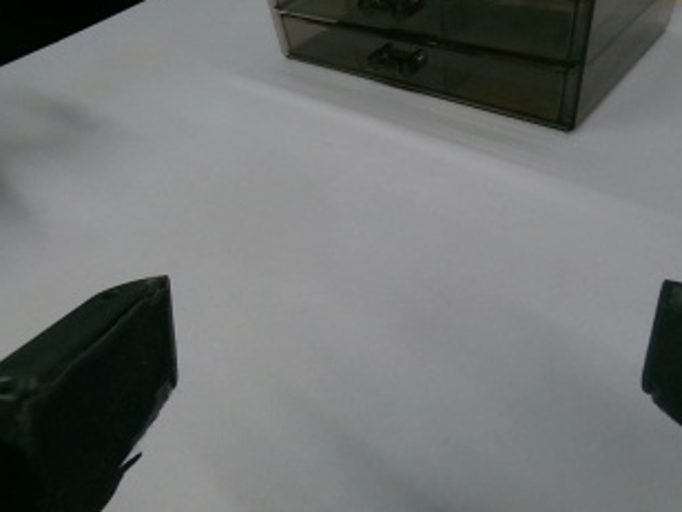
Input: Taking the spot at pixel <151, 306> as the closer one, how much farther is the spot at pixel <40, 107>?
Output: 33.3cm
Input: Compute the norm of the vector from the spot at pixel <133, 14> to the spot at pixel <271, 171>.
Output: 39.4cm
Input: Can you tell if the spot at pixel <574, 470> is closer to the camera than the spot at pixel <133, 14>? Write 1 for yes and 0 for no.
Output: 1
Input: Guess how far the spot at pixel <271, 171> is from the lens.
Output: 28.0cm
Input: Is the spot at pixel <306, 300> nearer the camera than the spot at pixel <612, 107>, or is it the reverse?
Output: the spot at pixel <306, 300>
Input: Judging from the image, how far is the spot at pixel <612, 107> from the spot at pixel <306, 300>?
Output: 19.5cm
